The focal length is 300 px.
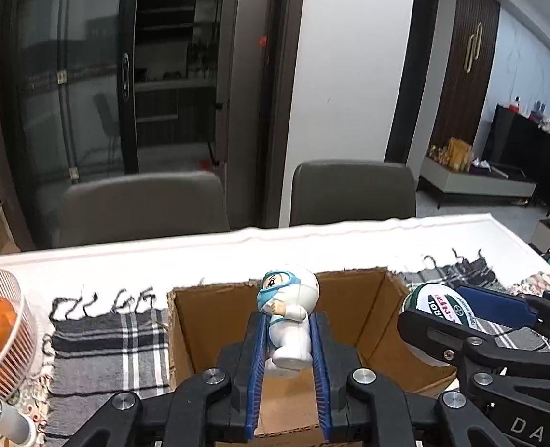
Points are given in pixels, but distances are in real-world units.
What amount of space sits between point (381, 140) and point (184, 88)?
2.242 m

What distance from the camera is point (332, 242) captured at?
60.2 cm

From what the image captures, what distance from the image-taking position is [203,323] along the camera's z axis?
282mm

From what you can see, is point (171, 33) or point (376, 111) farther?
point (171, 33)

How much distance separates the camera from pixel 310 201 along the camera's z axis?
2.255 feet

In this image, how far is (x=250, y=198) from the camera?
5.868 ft

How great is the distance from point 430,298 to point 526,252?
32.16 inches

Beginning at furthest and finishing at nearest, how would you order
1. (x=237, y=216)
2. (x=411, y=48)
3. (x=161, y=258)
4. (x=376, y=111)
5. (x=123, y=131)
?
1. (x=411, y=48)
2. (x=237, y=216)
3. (x=376, y=111)
4. (x=123, y=131)
5. (x=161, y=258)

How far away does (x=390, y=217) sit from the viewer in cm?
74.9

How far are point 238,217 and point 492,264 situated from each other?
1485 millimetres

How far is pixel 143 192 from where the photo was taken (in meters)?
0.558

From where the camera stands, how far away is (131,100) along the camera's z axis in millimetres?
1169

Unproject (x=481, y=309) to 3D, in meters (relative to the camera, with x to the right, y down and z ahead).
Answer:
(0.124, 0.050, 0.141)

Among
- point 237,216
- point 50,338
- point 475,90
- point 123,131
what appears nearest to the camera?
point 50,338

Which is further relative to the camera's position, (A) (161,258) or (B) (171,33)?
(B) (171,33)

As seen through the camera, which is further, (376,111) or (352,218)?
(376,111)

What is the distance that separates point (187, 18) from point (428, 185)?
9.982ft

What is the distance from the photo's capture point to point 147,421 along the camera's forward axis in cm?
6.1

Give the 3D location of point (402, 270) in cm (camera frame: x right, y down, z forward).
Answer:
(25.0, 8.9, 53.8)

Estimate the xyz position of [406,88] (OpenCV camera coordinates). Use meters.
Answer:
(1.389, -1.485, 2.739)

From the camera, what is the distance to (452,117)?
237.0 centimetres

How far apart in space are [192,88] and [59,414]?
3.156 meters

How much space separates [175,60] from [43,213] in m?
2.384
